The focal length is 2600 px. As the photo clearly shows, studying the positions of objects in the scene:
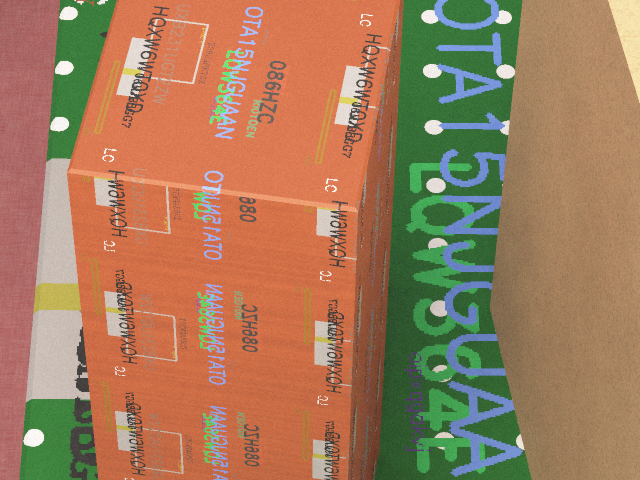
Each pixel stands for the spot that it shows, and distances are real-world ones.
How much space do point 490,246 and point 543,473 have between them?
102mm

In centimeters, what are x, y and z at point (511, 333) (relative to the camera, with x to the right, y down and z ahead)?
(5.9, 2.9, 79.8)

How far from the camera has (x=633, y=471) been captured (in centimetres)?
64.8

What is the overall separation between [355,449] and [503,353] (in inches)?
5.48

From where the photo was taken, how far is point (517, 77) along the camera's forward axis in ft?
2.426

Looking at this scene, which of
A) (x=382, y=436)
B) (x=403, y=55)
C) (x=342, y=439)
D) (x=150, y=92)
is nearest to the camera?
(x=150, y=92)

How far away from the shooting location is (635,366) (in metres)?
0.632

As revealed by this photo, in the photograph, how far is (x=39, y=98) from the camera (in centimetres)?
199.6

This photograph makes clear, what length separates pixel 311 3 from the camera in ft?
2.049

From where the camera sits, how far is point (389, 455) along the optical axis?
0.797 m

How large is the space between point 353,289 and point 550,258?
12.6cm

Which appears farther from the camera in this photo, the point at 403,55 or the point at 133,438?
the point at 403,55

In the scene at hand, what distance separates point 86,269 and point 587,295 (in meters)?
0.138

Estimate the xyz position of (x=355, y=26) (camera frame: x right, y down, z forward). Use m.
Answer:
(0.008, -0.051, 0.620)

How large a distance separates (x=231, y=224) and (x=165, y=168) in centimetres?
2.0

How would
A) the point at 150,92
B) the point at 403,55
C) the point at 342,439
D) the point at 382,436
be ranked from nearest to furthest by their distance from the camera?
the point at 150,92, the point at 342,439, the point at 382,436, the point at 403,55

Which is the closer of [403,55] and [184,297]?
[184,297]

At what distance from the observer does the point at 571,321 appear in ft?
2.308

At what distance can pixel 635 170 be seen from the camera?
607 mm

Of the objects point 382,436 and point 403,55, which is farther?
point 403,55

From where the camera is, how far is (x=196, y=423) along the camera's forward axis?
0.666m

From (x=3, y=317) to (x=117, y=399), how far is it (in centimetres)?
121.9

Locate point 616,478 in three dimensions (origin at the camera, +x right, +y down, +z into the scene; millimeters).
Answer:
(76, 61, 669)
